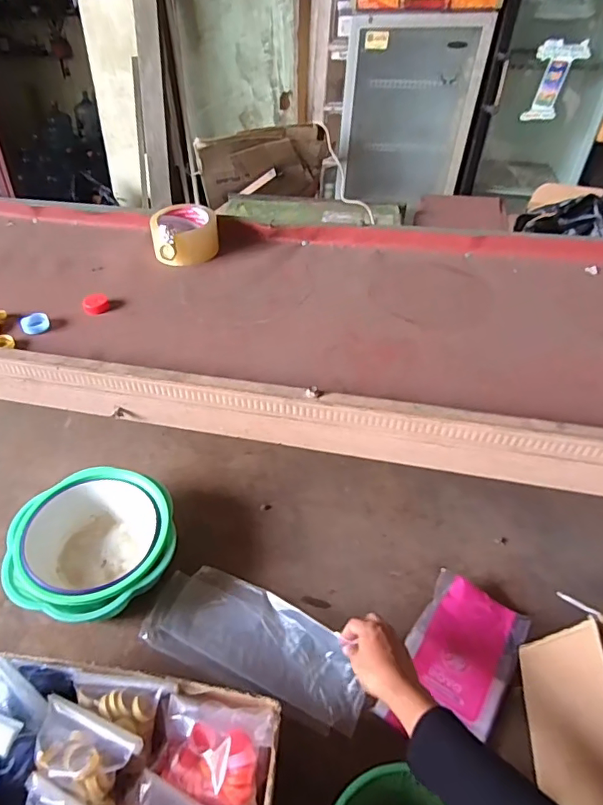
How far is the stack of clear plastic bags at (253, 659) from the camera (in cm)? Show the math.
Endpoints: (157, 596), (365, 696)
Physical size ≈ 33.7 cm
Size in pixels = √((365 − 157)² + (696 − 596)²) = 231 px
Focal length ≈ 500 px
Depth = focal length × physical size ÷ size in pixels = 500 × 33.7 ÷ 231 = 72.9 cm
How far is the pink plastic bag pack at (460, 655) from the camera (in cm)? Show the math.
Endpoints: (442, 569), (484, 742)
Physical size ≈ 24.7 cm
Size in pixels = √((484 − 442)² + (742 − 569)²) = 178 px
Depth = focal length × physical size ÷ size in pixels = 500 × 24.7 ÷ 178 = 69.4 cm
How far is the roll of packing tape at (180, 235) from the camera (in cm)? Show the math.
Endpoints: (150, 234), (218, 234)
Physical size ≈ 10.4 cm
Size in pixels = 218 − 150 = 68 px
Depth = focal length × physical size ÷ size in pixels = 500 × 10.4 ÷ 68 = 76.5 cm
